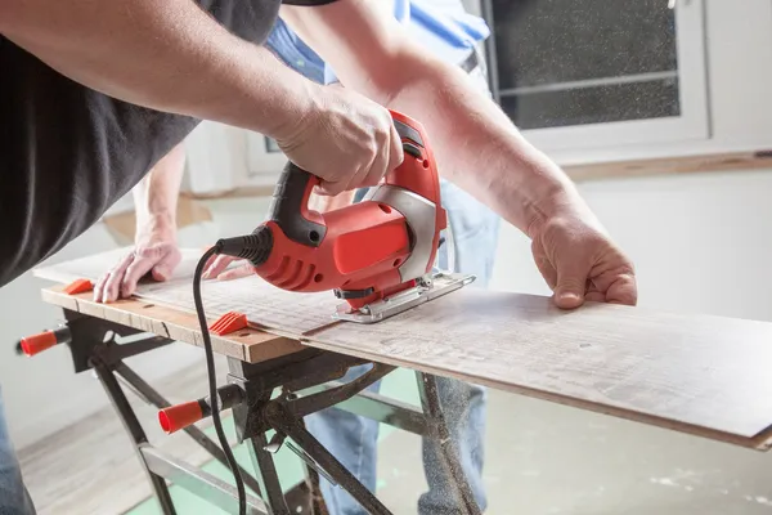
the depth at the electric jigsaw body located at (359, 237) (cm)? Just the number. 127.0
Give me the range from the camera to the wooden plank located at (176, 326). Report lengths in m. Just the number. 1.340
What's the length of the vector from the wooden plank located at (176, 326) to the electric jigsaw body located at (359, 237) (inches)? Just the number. 9.7
